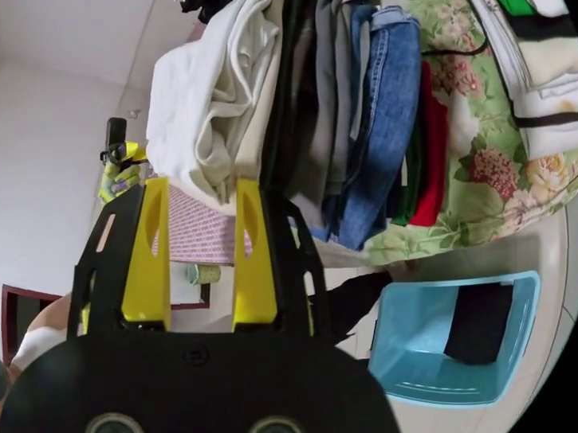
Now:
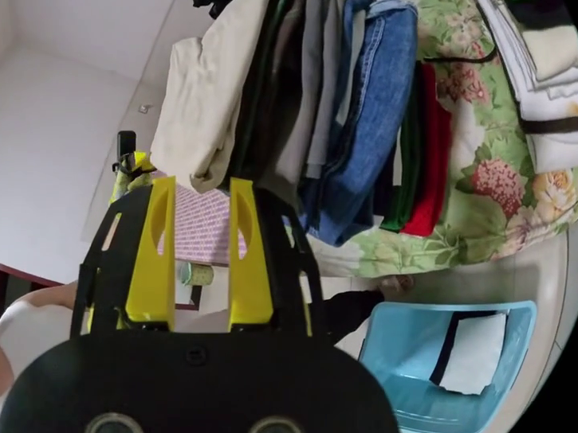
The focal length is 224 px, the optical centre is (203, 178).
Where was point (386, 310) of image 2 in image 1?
[395, 290]
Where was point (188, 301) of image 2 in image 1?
[198, 300]
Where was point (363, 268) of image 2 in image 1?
[373, 257]
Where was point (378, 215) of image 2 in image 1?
[390, 217]
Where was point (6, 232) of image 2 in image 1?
[10, 253]
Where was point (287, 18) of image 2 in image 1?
[301, 39]
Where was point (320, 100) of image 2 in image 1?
[337, 121]
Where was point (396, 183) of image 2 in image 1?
[403, 184]
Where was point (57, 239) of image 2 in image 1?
[62, 254]
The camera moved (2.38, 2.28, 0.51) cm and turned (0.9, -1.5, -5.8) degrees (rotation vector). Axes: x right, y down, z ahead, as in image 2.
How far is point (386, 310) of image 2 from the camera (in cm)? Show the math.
In image 1: (395, 290)
Lens distortion: too large to triangulate
Depth by eye ≈ 44.8 cm
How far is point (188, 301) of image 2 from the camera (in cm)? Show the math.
In image 1: (198, 300)
Lens distortion: too large to triangulate
Depth by eye ≈ 214.1 cm
